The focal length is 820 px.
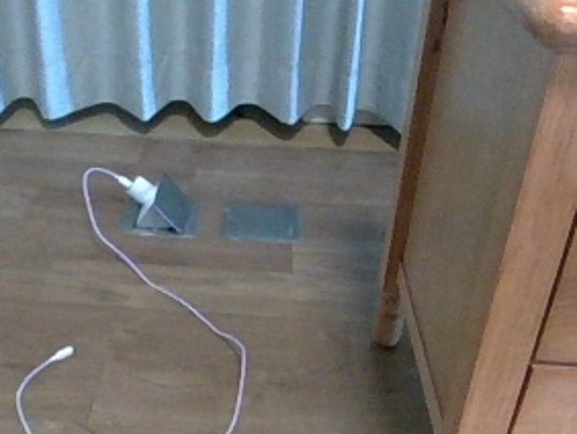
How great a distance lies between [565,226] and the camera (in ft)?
1.666

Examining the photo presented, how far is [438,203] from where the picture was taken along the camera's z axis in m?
0.759

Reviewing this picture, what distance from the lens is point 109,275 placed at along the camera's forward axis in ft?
3.683

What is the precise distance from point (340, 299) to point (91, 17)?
74.7cm

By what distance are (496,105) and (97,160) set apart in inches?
39.30

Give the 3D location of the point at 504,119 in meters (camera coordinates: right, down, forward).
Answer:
(0.138, -0.061, 0.547)

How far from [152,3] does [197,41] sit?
0.348ft

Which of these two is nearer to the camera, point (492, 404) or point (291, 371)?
point (492, 404)

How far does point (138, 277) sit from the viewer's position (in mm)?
1123

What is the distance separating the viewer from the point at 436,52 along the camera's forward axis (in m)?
0.802

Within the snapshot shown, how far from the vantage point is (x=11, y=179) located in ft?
4.475

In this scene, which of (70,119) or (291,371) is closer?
(291,371)

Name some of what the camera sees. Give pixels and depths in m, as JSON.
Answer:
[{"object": "wooden nightstand", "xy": [498, 170], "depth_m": 0.558}]

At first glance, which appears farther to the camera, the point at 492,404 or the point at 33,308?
the point at 33,308

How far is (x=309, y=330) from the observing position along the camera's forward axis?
3.422ft

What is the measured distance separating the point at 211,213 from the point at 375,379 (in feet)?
1.486

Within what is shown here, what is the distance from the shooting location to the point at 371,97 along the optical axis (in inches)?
62.98

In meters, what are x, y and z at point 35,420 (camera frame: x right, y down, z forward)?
(-0.276, 0.222, 0.856)
